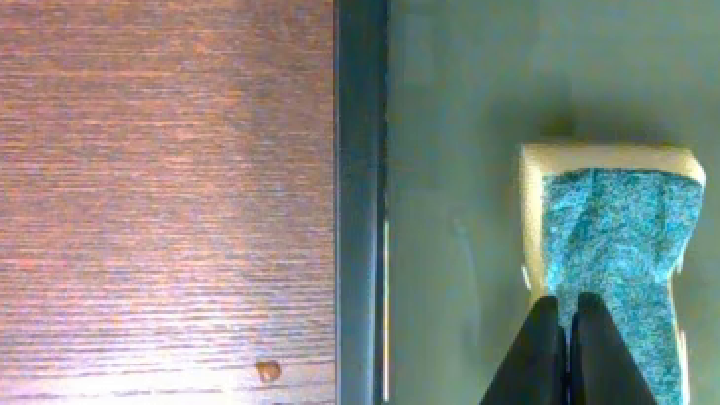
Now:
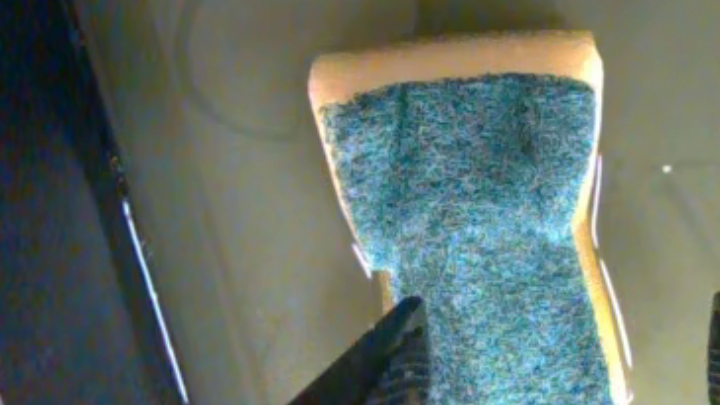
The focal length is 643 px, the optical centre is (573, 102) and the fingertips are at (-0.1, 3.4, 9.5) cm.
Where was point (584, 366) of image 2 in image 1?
[667, 368]
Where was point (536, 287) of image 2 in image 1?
[646, 309]
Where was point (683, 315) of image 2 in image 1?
out of view
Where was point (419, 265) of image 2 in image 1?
[578, 284]
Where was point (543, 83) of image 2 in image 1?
[676, 178]
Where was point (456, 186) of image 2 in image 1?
[616, 234]
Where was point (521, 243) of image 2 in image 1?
[642, 278]
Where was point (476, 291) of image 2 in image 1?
[616, 302]
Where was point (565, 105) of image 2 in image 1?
[687, 192]
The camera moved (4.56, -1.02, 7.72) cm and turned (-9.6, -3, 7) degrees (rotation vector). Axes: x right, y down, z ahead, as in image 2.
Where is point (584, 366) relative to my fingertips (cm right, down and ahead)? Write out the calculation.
Match in image 1: (667, 368)
Lens distortion: small
With the camera's turn undone = (667, 368) rotated by (9.6, 3, -7) degrees = (720, 237)
Disparity in x = 720 - 584 = 136 px
Pixels from centre = 720 - 573 = 147 px
Depth = (focal length * move right - pixels from centre * move ahead) / disparity = (643 * 4.56 - 147 * 7.72) / 136 = (2932.08 - 1134.84) / 136 = 1797.24 / 136 = 13.2 cm
Right of the camera = (x - centre x) * depth / focal length = (584 - 573) * 13.2 / 643 = 0.2 cm
Down from the camera = (y - centre y) * depth / focal length = (366 - 102) * 13.2 / 643 = 5.4 cm
From the fingertips = (right, down, depth) - fingertips = (0.2, 5.4, 13.2) - (-0.1, 3.4, 9.5) = (0.3, 2.0, 3.7) cm
Would closing now pinch that exact spot? no
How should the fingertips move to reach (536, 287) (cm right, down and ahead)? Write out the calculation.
Match in image 1: (646, 309)
Lens distortion: small
With the camera's turn undone = (646, 309) rotated by (9.6, 3, -7) degrees = (695, 185)
Disparity in x = 695 - 536 = 159 px
Pixels from centre = 695 - 573 = 122 px
Depth = (focal length * move right - pixels from centre * move ahead) / disparity = (643 * 4.56 - 122 * 7.72) / 159 = (2932.08 - 941.84) / 159 = 1990.24 / 159 = 12.5 cm
Right of the camera = (x - centre x) * depth / focal length = (536 - 573) * 12.5 / 643 = -0.7 cm
Down from the camera = (y - centre y) * depth / focal length = (287 - 102) * 12.5 / 643 = 3.6 cm
From the fingertips = (right, down, depth) - fingertips = (-0.7, 3.6, 12.5) - (-0.1, 3.4, 9.5) = (-0.6, 0.2, 3.0) cm
Would closing now pinch that exact spot? no
